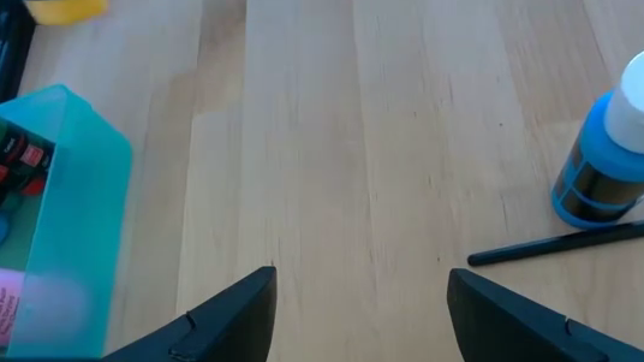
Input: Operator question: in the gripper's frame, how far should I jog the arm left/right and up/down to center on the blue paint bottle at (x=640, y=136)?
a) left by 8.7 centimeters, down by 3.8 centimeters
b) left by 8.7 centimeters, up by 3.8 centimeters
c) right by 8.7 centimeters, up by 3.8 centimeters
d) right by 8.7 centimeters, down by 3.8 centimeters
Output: c
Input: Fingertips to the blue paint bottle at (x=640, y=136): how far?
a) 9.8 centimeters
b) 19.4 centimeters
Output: a
